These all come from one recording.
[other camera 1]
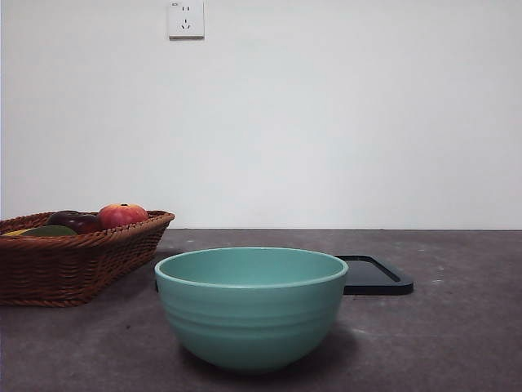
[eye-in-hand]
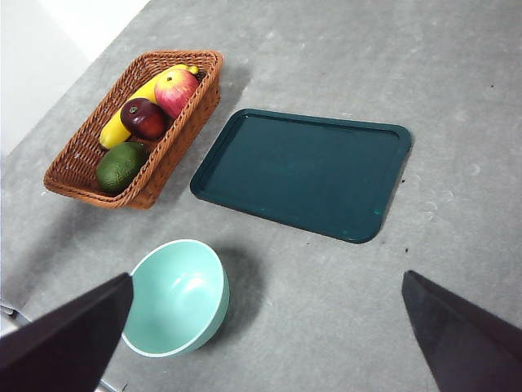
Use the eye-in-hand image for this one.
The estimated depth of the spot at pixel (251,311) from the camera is 39.3 centimetres.
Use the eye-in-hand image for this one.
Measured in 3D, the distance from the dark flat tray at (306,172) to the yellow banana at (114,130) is 31.2 centimetres.
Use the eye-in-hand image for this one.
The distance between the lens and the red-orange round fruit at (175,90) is 54.4 centimetres.
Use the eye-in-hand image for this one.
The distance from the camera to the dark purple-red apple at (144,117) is 54.6 centimetres.
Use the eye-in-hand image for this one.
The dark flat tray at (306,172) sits 46.6 centimetres from the camera.
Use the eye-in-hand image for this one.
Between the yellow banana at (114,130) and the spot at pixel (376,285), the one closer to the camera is the spot at pixel (376,285).
